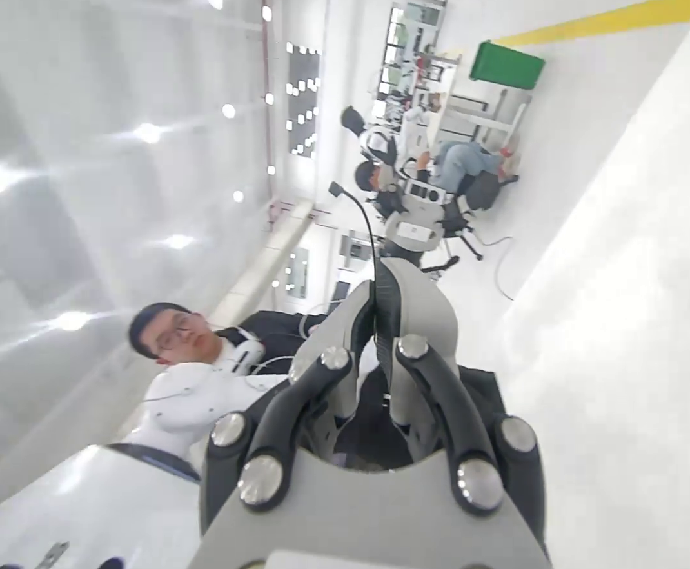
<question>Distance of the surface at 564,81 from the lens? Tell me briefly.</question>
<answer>About 1.62 m from the camera.</answer>
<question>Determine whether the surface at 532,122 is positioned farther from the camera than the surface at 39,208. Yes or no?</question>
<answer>No</answer>
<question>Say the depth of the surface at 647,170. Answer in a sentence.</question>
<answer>The camera is 0.30 m from the surface at 647,170.</answer>
